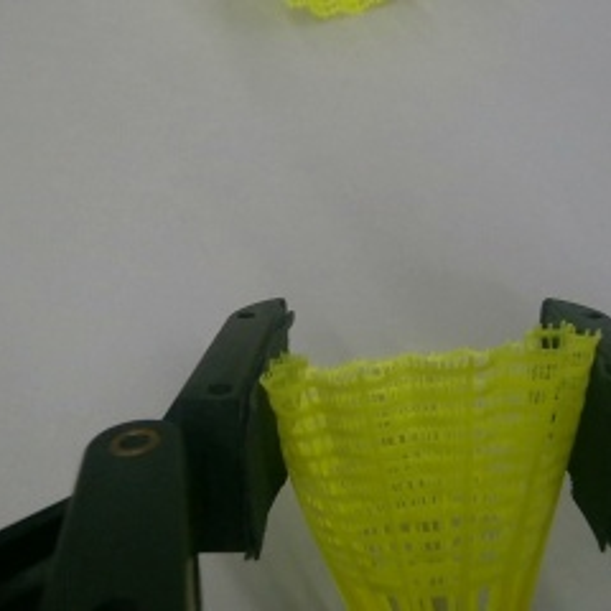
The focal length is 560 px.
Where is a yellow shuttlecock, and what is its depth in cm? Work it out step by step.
Location: (428, 436)
Edges: (298, 494), (567, 465)
Span in the image = √((567 − 298)² + (494 − 465)²) = 271 px
True span ≈ 3.9 cm
Distance from the camera = focal length × true span ÷ span in the image = 560 × 3.9 ÷ 271 = 8.1 cm
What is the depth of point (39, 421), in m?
0.12
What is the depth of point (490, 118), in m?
0.17
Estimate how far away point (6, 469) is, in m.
0.12
